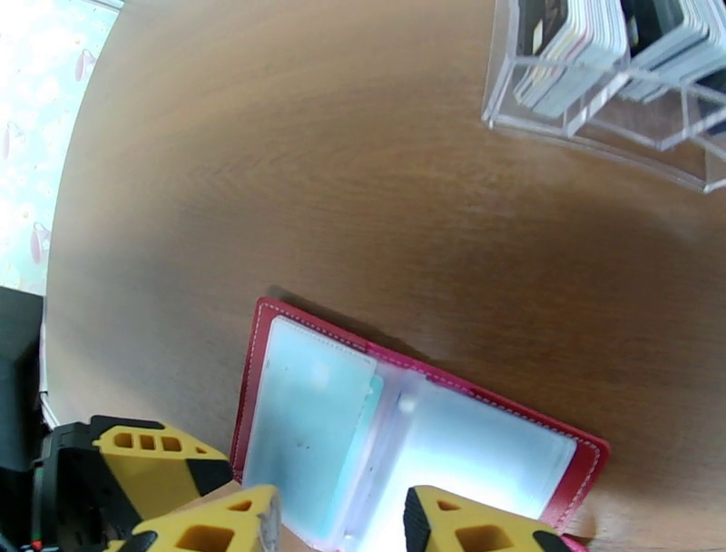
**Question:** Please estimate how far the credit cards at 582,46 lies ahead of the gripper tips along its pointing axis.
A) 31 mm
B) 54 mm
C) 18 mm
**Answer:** A

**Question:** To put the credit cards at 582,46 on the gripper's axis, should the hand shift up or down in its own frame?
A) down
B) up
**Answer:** B

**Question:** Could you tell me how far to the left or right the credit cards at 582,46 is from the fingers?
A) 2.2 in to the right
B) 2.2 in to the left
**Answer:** A

